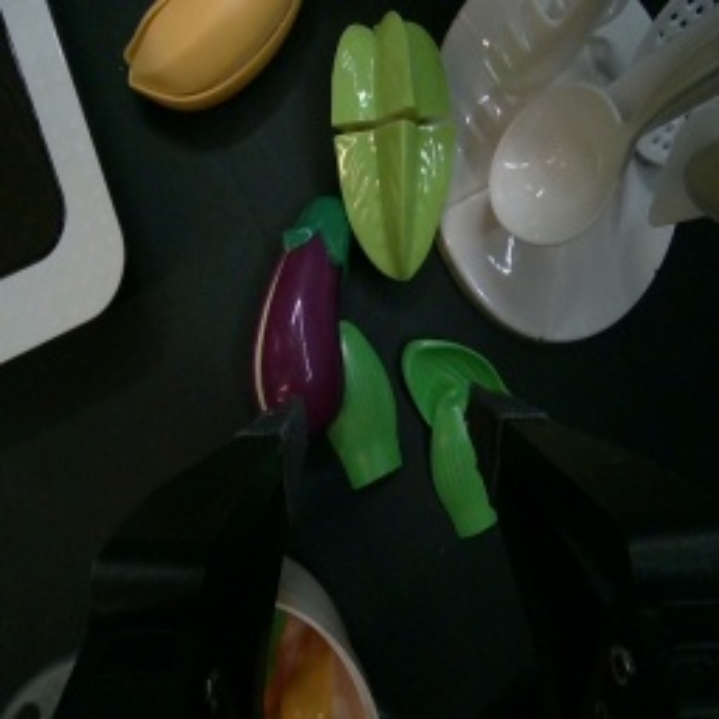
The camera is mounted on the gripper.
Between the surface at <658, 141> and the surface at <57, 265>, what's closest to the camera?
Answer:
The surface at <57, 265>.
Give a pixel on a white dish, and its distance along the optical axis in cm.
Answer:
<551, 296>, 21.5 centimeters
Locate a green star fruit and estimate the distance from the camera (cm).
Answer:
<391, 141>, 16.7 centimeters
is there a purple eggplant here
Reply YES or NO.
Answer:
YES.
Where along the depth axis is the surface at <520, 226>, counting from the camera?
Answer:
17.5 centimeters.
